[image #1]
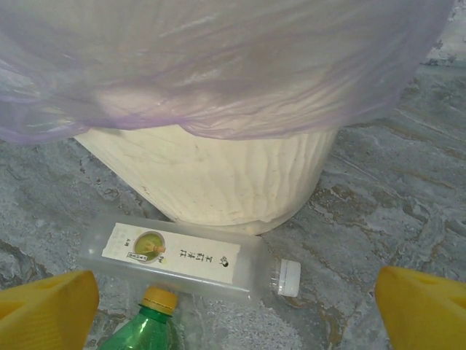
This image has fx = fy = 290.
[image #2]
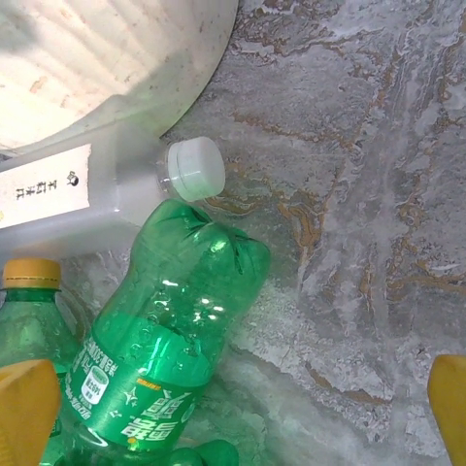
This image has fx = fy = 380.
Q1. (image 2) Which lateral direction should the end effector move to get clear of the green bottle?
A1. right

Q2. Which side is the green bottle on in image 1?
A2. left

